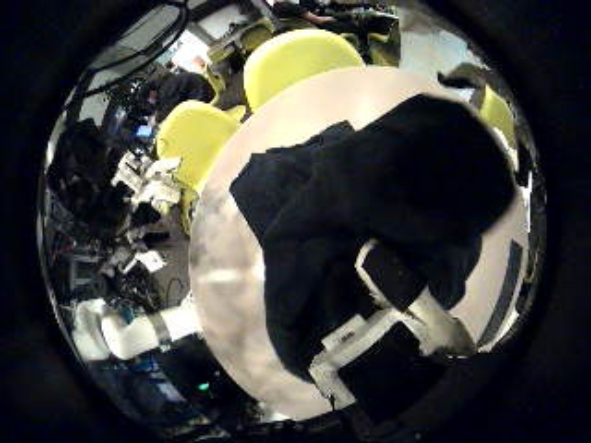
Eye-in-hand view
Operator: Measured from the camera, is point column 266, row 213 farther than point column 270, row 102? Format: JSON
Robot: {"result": false}
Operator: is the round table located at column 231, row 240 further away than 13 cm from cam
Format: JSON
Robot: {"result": true}
